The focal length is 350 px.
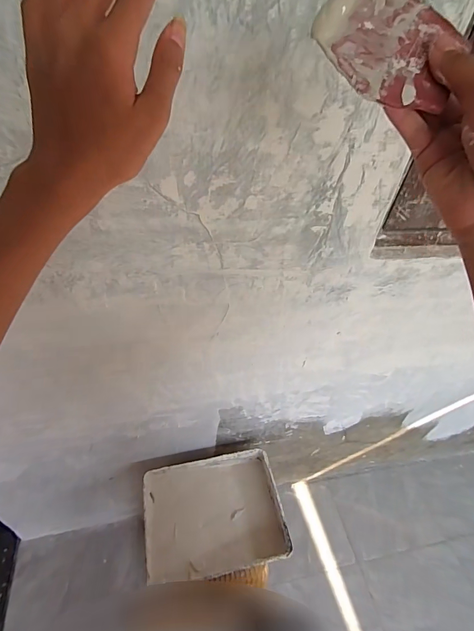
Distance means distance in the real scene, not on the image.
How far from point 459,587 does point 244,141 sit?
5.164ft

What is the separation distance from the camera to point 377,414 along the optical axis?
1119mm

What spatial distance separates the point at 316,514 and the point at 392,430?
0.457 meters

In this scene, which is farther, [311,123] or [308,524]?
[308,524]

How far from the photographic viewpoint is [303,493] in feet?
4.615

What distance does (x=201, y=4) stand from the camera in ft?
1.087

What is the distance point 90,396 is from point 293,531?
1.019m

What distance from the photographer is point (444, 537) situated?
4.445 feet

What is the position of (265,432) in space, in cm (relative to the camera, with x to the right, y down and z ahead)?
(8.5, 35.4, 104.7)

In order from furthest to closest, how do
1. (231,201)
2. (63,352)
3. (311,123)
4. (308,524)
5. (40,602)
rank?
(308,524) → (40,602) → (63,352) → (231,201) → (311,123)

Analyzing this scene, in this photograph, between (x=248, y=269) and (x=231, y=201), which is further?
(x=248, y=269)

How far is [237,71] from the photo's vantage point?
1.234 feet

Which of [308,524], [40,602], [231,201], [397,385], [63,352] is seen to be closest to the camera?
[231,201]

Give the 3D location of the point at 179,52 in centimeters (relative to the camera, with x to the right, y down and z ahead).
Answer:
(-3.7, -16.9, 22.2)

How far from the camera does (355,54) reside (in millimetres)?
212

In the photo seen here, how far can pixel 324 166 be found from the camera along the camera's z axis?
18.73 inches

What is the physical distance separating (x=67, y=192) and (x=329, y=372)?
2.506 feet

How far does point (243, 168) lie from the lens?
0.453 meters

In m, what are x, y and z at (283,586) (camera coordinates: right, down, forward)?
(0.166, 0.964, 1.228)

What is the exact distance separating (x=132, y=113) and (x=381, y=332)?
692 mm

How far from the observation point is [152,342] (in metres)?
0.662

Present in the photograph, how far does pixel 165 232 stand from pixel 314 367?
511 mm

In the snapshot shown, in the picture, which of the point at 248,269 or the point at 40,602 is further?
the point at 40,602
